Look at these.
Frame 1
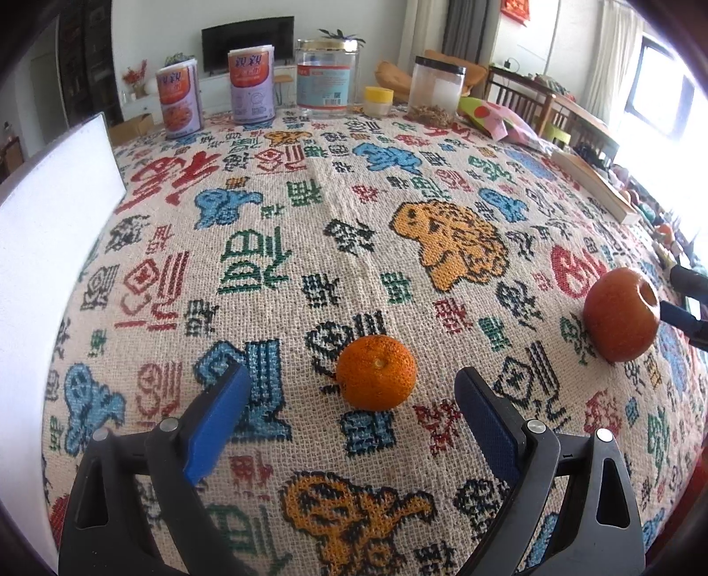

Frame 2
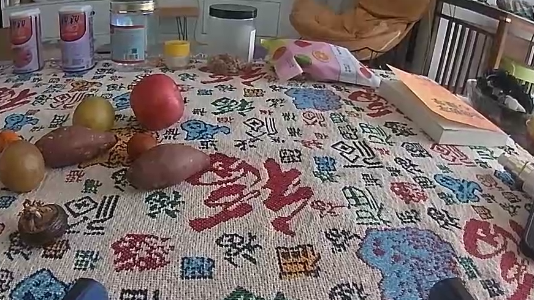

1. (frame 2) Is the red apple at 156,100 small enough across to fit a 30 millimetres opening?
No
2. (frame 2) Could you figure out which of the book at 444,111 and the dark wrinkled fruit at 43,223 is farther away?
The more distant is the book.
